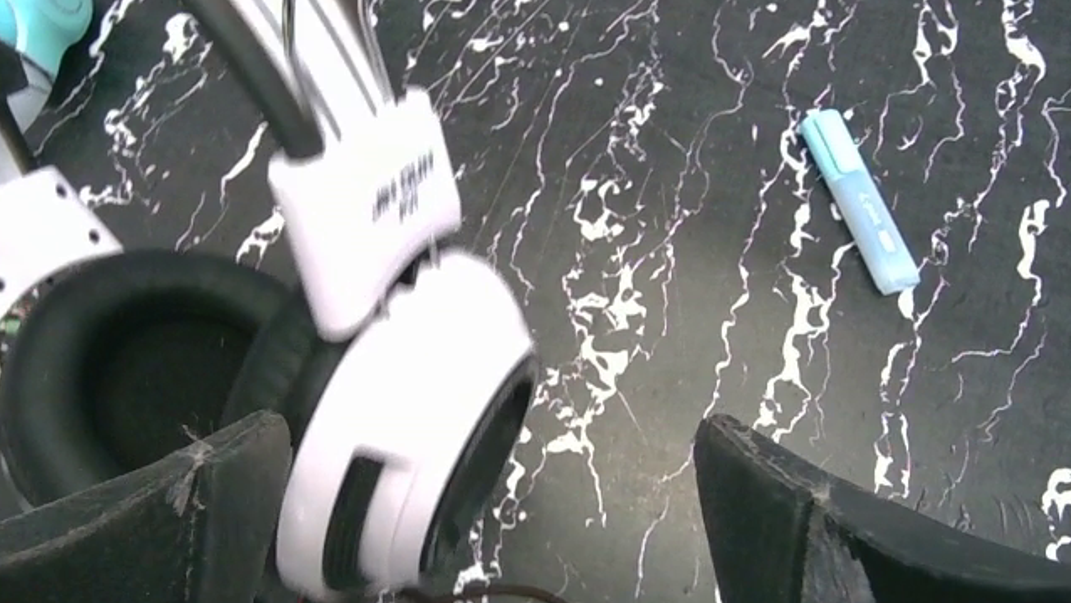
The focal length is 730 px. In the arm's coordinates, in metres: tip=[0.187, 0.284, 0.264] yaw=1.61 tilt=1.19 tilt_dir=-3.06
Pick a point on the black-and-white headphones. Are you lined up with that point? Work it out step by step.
Black-and-white headphones: pixel (385, 353)
Going straight down, the gripper lands at: (493, 436)
Offset right in the picture ≈ -0.019 m
Offset up in the picture ≈ 0.014 m
Picture right, in the arm's axes = (cos(yaw), sin(yaw)) = (cos(1.61), sin(1.61)) = (-0.039, 0.999)
Picture up, in the arm's axes = (-sin(yaw), cos(yaw)) = (-0.999, -0.039)
Move = offset right × picture right + offset up × picture up = -0.019 × (-0.039, 0.999) + 0.014 × (-0.999, -0.039) = (-0.013, -0.020) m
Target = tip + move = (0.187, 0.284) + (-0.013, -0.020) = (0.174, 0.264) m
Distance to move = √((-0.013)² + (-0.020)²) = 0.024 m
Lined up (within 0.02 m)? 0.024 ≥ 0.02, so no
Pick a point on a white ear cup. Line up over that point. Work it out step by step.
White ear cup: pixel (438, 361)
Going straight down, the gripper lands at: (493, 436)
Offset right in the picture ≈ -0.009 m
Offset up in the picture ≈ 0.013 m
Picture right, in the arm's axes = (cos(yaw), sin(yaw)) = (cos(1.61), sin(1.61)) = (-0.039, 0.999)
Picture up, in the arm's axes = (-sin(yaw), cos(yaw)) = (-0.999, -0.039)
Move = offset right × picture right + offset up × picture up = -0.009 × (-0.039, 0.999) + 0.013 × (-0.999, -0.039) = (-0.013, -0.009) m
Target = tip + move = (0.187, 0.284) + (-0.013, -0.009) = (0.174, 0.275) m
Distance to move = √((-0.013)² + (-0.009)²) = 0.016 m
Lined up before the move (within 0.02 m)? 0.016 < 0.02, so yes
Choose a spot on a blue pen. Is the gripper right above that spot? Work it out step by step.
Blue pen: pixel (830, 141)
Going straight down, the gripper lands at: (493, 436)
Offset right in the picture ≈ 0.168 m
Offset up in the picture ≈ 0.214 m
Picture right, in the arm's axes = (cos(yaw), sin(yaw)) = (cos(1.61), sin(1.61)) = (-0.039, 0.999)
Picture up, in the arm's axes = (-sin(yaw), cos(yaw)) = (-0.999, -0.039)
Move = offset right × picture right + offset up × picture up = 0.168 × (-0.039, 0.999) + 0.214 × (-0.999, -0.039) = (-0.220, 0.159) m
Target = tip + move = (0.187, 0.284) + (-0.220, 0.159) = (-0.033, 0.443) m
Distance to move = √((-0.220)² + 0.159²) = 0.271 m
Lined up (within 0.02 m)? 0.271 ≥ 0.02, so no
